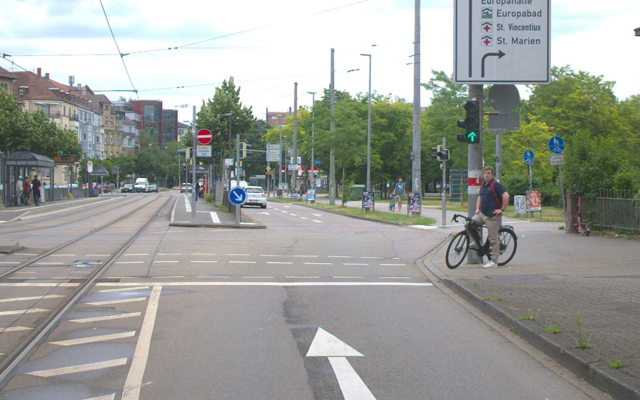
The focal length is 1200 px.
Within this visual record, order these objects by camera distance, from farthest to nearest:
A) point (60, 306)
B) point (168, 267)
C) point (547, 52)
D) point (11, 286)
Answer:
point (547, 52) → point (168, 267) → point (11, 286) → point (60, 306)

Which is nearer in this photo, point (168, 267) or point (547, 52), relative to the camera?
point (168, 267)

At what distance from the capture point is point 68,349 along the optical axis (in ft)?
33.9

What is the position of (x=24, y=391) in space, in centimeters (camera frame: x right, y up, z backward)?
(-207, -133, -844)

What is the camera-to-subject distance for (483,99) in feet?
242

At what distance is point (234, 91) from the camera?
2339 inches

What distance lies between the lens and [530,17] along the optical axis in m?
22.3

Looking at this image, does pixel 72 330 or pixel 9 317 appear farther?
pixel 9 317

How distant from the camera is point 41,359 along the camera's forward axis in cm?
975

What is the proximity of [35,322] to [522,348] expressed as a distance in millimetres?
5046

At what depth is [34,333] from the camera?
11.5 metres

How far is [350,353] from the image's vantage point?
10290mm

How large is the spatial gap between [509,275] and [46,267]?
7.58 metres

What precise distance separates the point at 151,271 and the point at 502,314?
7.75 metres

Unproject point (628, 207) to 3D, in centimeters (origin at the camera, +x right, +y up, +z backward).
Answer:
(821, -20, -3203)

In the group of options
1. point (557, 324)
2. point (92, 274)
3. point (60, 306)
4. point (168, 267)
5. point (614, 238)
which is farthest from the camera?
point (614, 238)

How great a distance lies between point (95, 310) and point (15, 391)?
5021mm

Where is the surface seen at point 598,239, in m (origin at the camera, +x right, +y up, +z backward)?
(6.68, -0.94, -28.83)

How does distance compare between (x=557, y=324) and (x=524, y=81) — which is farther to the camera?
(x=524, y=81)

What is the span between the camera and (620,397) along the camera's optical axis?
8.37m

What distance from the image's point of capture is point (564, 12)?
22.2m

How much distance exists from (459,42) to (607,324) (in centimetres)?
1156

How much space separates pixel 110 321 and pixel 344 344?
275 centimetres
